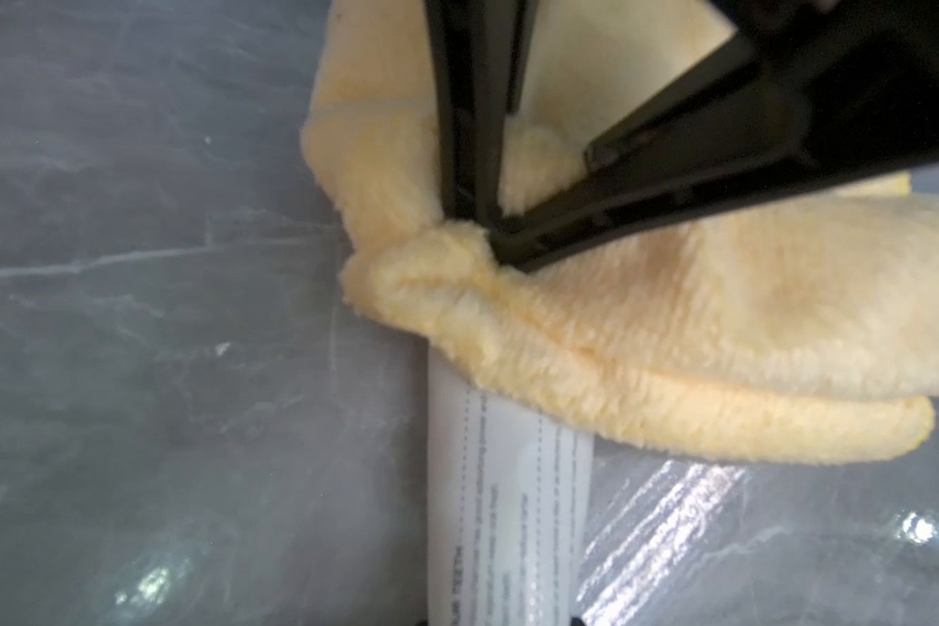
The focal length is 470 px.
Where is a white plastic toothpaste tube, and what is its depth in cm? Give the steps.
Location: (509, 461)
Edges: (428, 577), (578, 577)
Size in pixels = 578 - 428 = 150 px
True size: about 2.8 cm
Depth = focal length * true size / size in pixels = 470 * 2.8 / 150 = 8.8 cm
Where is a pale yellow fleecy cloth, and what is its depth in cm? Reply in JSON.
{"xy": [760, 333], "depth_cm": 8.4}
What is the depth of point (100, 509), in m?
0.093
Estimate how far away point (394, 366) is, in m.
0.108
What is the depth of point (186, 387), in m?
0.099
